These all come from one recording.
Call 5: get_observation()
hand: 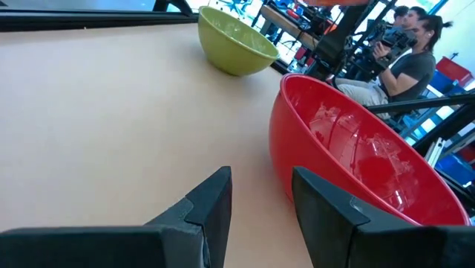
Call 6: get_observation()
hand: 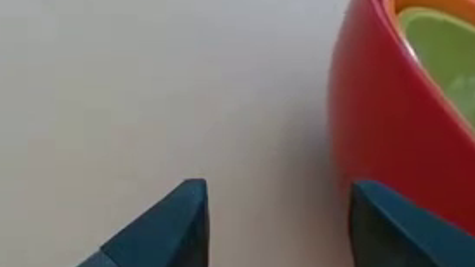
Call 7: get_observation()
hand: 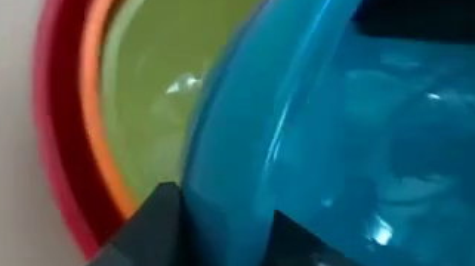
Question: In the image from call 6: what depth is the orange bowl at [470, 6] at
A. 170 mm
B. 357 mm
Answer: B

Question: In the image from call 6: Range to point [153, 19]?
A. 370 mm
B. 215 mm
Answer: A

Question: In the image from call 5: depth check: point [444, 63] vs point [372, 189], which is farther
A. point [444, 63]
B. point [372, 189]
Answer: A

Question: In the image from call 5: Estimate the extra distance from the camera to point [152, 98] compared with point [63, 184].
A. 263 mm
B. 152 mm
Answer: B

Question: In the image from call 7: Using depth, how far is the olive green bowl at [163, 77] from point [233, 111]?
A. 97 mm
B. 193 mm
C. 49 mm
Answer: B

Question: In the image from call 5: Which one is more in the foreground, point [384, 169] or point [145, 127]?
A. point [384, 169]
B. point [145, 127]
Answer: B

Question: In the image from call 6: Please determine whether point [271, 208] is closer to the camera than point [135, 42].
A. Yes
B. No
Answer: A

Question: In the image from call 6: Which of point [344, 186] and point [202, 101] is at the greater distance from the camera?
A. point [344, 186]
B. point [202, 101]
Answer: B

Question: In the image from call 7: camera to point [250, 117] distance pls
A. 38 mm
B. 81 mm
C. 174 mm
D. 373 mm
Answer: B

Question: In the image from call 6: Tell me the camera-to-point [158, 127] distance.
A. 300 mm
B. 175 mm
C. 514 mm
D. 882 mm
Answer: A

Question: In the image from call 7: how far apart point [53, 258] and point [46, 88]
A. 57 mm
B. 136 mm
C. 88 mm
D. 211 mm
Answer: B

